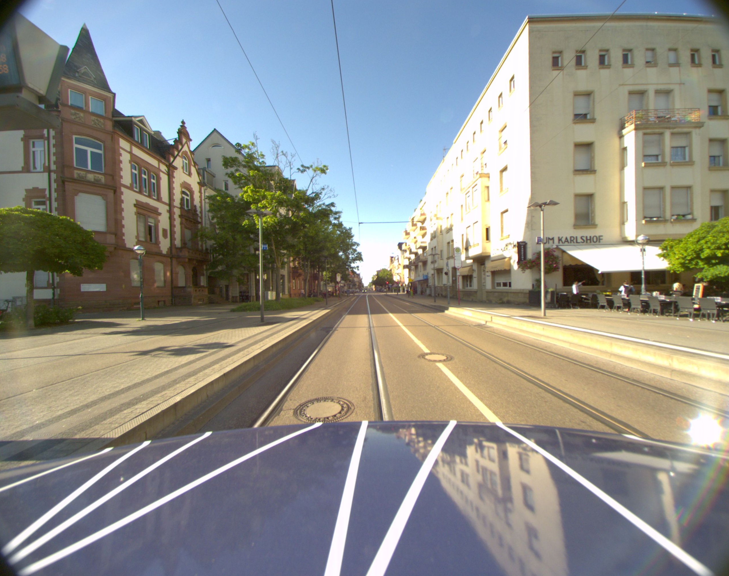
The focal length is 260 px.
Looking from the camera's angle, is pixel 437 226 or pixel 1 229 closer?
pixel 1 229

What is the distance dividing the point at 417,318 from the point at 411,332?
4.80m

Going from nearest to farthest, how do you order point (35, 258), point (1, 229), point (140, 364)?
1. point (140, 364)
2. point (1, 229)
3. point (35, 258)

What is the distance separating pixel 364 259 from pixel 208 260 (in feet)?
101

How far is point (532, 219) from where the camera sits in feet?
55.3

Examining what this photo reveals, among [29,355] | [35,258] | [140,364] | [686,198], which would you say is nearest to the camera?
[140,364]

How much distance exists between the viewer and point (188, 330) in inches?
406

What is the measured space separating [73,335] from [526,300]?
23.6 metres

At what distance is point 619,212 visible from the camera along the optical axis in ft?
54.9

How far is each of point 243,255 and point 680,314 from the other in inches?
1288

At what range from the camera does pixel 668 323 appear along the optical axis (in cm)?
952

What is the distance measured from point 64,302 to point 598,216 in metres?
35.7

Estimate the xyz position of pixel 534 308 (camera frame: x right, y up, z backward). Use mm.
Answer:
(10425, -1255, -15921)

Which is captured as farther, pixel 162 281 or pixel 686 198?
pixel 162 281

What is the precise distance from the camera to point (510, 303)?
19.4m

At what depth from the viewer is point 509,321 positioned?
9613 mm

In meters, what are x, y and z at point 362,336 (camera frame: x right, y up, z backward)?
(-0.06, -1.70, -9.10)

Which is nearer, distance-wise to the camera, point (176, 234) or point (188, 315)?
point (188, 315)

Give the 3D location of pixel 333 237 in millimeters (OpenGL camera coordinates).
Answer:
(-3347, 5431, -28359)

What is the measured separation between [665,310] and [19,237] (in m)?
25.8

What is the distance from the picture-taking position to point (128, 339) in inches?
354

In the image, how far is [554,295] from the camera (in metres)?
14.7

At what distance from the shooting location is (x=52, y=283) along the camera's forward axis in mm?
17679
